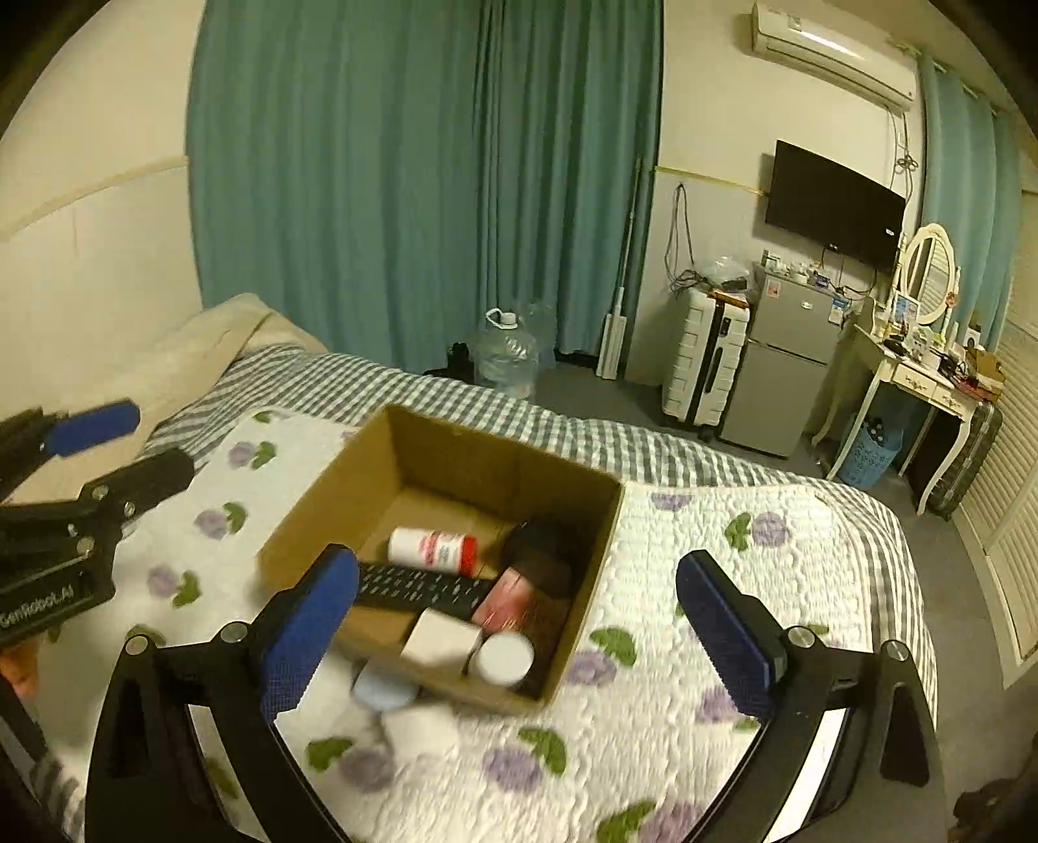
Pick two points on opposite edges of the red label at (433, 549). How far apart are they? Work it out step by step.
Physical size: about 4.0 cm
Edges: (416, 548), (463, 553)
Apparent size = sqrt((463 - 416)^2 + (553 - 548)^2) = 47 px
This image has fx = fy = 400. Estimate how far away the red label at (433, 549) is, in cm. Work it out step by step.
Depth = focal length * physical size / apparent size = 400 * 4.0 / 47 = 34.0 cm
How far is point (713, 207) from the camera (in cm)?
148.7
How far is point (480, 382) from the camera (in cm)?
167.6
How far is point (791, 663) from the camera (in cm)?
5.6
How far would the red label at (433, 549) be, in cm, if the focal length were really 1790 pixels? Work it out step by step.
Depth = focal length * physical size / apparent size = 1790 * 4.0 / 47 = 152.3 cm
